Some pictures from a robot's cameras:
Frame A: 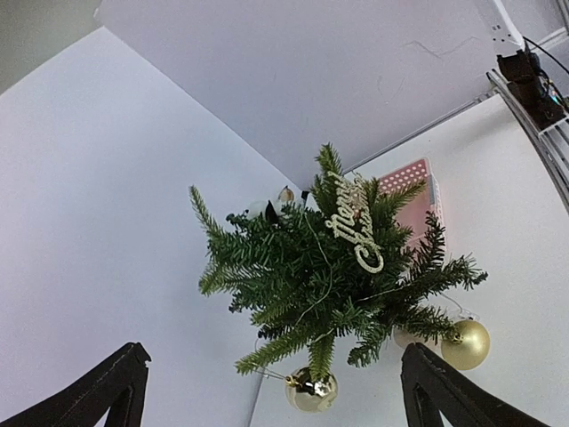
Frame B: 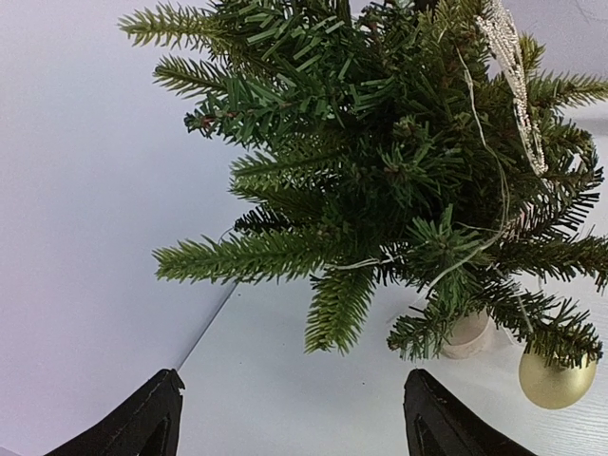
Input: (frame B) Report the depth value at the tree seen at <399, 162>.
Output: 3.7 inches.
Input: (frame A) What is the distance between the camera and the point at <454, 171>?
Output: 23.7 inches.
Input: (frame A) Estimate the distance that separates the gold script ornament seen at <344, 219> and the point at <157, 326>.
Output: 19.9 inches.
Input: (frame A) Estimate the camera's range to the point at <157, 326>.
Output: 22.8 inches.
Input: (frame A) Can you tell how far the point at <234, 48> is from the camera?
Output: 30.1 inches.
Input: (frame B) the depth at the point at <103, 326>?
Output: 17.5 inches.
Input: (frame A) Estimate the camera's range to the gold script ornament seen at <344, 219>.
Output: 10.3 inches.
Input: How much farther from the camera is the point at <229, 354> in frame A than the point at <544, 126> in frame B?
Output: 21.7 inches.
